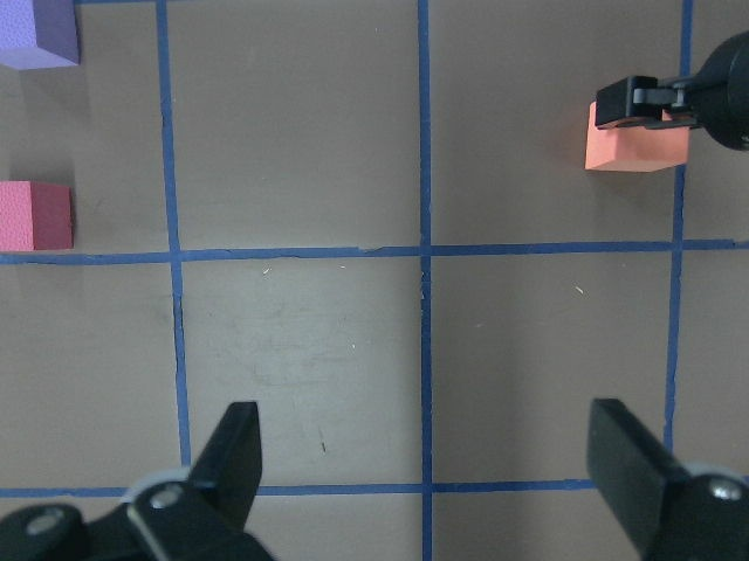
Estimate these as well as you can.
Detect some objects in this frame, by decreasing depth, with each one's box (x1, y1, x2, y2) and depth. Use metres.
pink block: [0, 181, 73, 251], 0.458 m
purple block: [0, 0, 80, 70], 0.444 m

